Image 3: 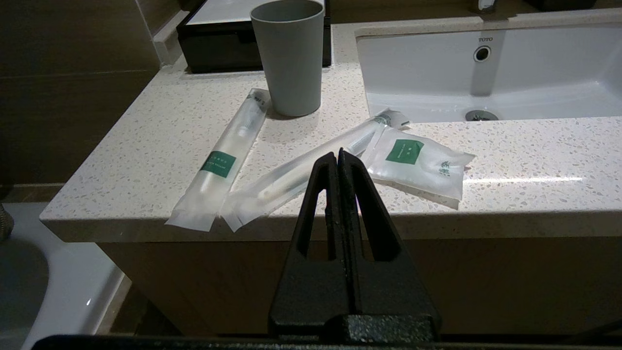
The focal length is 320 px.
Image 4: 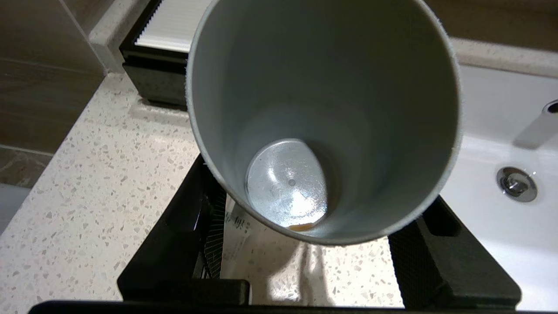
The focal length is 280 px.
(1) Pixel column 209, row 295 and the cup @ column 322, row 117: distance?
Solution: about 98 millimeters
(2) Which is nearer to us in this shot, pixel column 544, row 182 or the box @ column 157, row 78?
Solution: the box @ column 157, row 78
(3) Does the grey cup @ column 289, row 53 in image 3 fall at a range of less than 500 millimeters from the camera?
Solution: yes
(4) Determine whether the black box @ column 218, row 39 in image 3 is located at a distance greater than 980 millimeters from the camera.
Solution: no
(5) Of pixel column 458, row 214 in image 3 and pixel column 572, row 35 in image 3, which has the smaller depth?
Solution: pixel column 458, row 214 in image 3
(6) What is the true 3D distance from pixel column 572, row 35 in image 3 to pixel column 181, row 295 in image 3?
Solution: about 766 millimeters
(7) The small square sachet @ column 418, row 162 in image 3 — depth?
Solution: about 276 millimeters
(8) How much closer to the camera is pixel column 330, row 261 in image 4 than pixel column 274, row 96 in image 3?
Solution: 141 millimeters
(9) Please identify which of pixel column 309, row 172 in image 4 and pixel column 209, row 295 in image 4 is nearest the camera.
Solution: pixel column 209, row 295 in image 4
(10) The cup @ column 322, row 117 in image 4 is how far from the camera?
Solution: about 139 millimeters
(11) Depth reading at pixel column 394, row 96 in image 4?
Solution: about 95 millimeters
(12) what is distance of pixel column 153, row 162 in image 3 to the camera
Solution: about 331 millimeters
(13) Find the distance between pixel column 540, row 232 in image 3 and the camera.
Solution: about 273 millimeters
